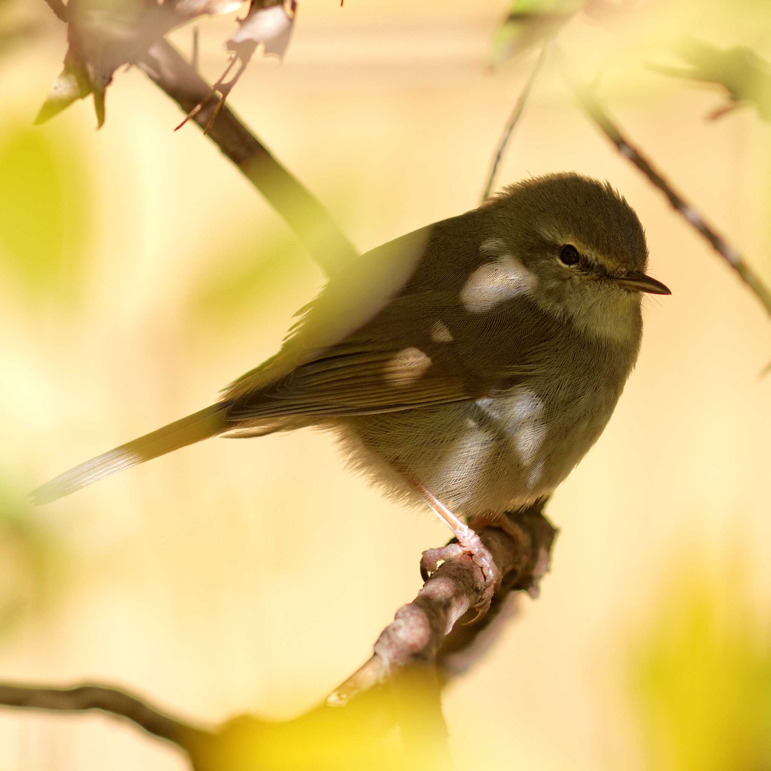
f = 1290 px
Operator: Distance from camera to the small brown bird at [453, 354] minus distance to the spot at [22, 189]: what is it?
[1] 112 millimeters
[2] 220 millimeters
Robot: 1
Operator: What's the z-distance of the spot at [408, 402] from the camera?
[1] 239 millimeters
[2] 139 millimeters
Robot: 1
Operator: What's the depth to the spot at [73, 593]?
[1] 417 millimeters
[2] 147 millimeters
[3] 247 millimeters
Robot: 2
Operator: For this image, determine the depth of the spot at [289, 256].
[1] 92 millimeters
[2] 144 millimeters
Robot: 2
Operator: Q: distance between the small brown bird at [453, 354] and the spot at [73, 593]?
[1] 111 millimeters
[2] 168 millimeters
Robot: 1
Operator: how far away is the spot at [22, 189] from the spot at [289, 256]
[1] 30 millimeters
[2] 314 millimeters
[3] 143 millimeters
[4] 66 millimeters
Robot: 1
